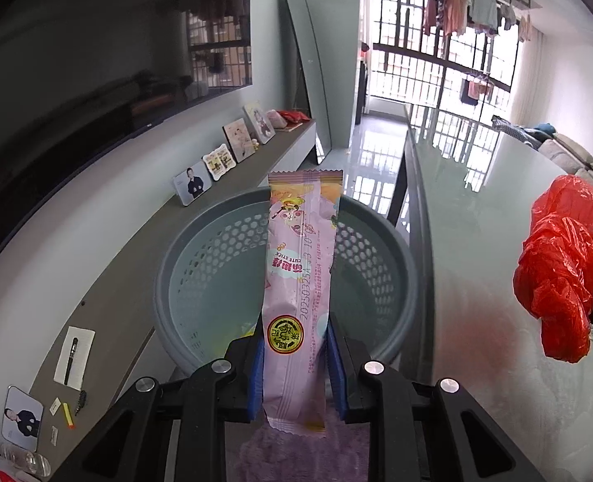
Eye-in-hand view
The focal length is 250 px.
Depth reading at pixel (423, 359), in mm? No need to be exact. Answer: around 146 millimeters
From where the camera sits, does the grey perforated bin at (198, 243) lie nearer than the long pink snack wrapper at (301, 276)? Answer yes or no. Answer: no
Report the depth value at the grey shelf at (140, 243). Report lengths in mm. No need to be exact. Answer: around 707 millimeters
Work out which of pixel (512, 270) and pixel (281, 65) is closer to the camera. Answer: pixel (512, 270)
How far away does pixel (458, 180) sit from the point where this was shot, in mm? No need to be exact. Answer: around 326 millimeters
